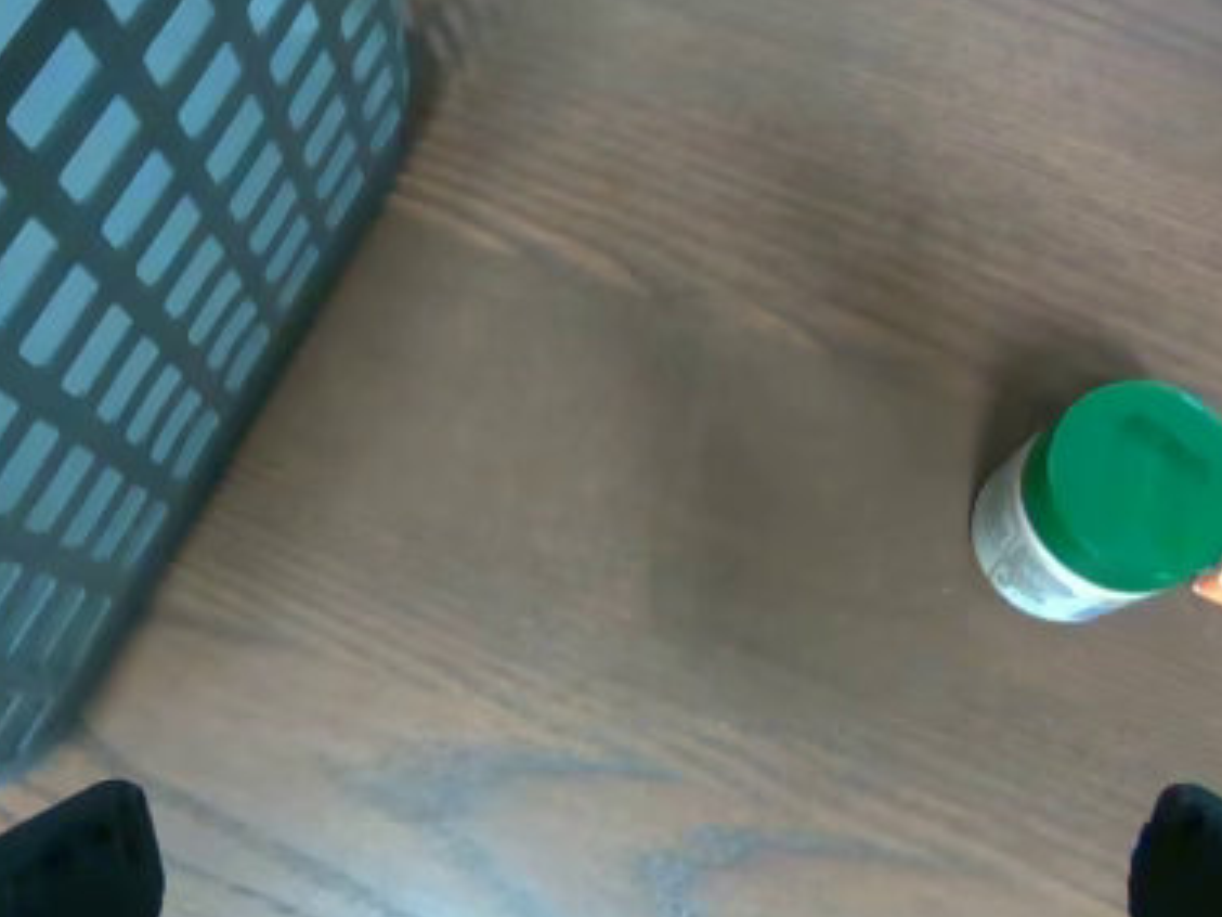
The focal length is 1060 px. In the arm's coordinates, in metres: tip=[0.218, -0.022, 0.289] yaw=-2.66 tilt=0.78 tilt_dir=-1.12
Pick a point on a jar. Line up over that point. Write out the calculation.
Jar: pixel (1109, 515)
Spot straight below the gripper: (608, 831)
Error right in the picture ≈ 0.155 m
Error up in the picture ≈ 0.096 m
Picture right, in the arm's axes = (cos(yaw), sin(yaw)) = (cos(-2.66), sin(-2.66)) = (-0.886, -0.463)
Picture up, in the arm's axes = (-sin(yaw), cos(yaw)) = (0.463, -0.886)
Move = error right × picture right + error up × picture up = 0.155 × (-0.886, -0.463) + 0.096 × (0.463, -0.886) = (-0.093, -0.157) m
Target = tip + move = (0.218, -0.022) + (-0.093, -0.157) = (0.125, -0.179) m
Distance to move = √((-0.093)² + (-0.157)²) = 0.182 m
Already lined up (within 0.02 m)? 0.182 ≥ 0.02, so no
